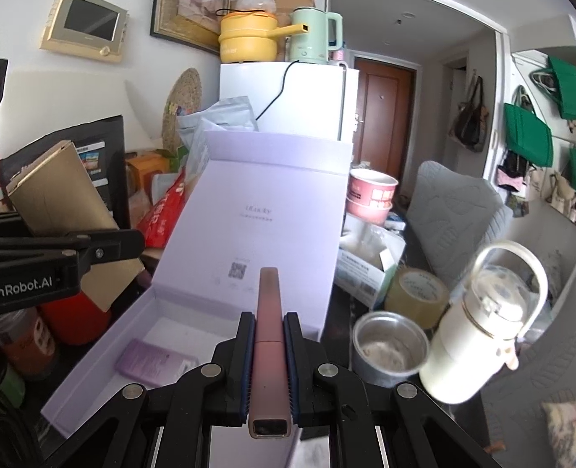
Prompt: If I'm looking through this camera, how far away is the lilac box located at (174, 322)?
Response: The camera depth at the lilac box located at (174, 322) is 31.1 cm.

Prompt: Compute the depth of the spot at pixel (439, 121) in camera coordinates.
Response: In camera coordinates, the spot at pixel (439, 121) has a depth of 241.7 cm.

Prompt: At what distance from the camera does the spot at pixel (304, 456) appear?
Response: Relative to the camera, the spot at pixel (304, 456) sits at a depth of 17.5 cm.

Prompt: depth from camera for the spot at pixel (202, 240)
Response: Relative to the camera, the spot at pixel (202, 240) sits at a depth of 32.3 cm.

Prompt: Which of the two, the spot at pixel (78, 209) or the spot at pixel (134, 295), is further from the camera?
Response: Of the spot at pixel (78, 209) and the spot at pixel (134, 295), the one sitting further away is the spot at pixel (134, 295).

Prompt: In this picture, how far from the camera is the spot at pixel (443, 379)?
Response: The spot at pixel (443, 379) has a depth from the camera of 21.5 cm.

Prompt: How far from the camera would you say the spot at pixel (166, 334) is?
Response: The camera depth at the spot at pixel (166, 334) is 29.0 cm.

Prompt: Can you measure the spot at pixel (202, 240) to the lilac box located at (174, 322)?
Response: The lilac box located at (174, 322) lies at a distance from the spot at pixel (202, 240) of about 11.9 cm.

